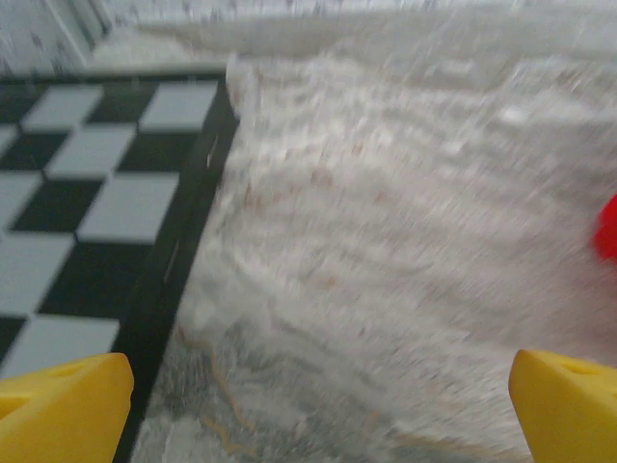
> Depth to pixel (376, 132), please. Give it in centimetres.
26.2 centimetres
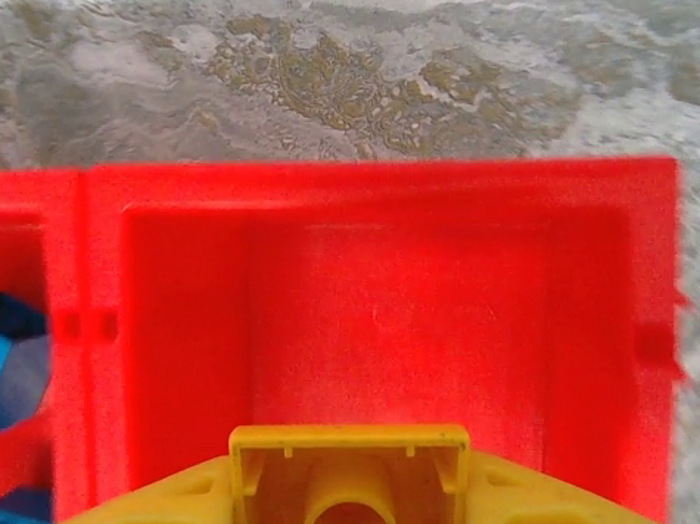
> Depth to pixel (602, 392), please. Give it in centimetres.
12.0 centimetres
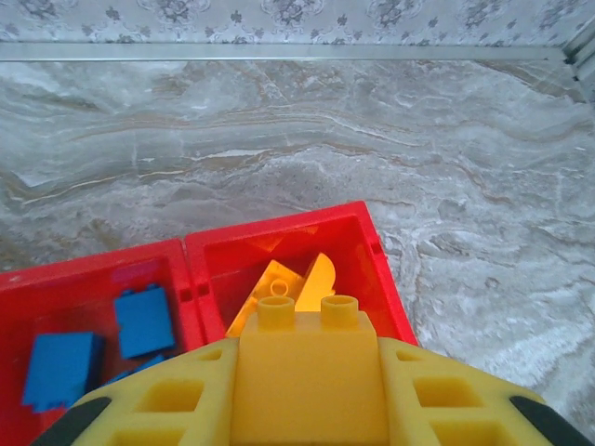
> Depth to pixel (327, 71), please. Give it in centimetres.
38.7 centimetres
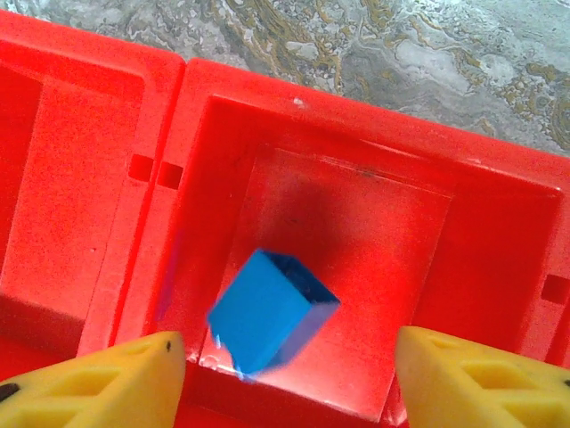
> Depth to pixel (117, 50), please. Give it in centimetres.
10.1 centimetres
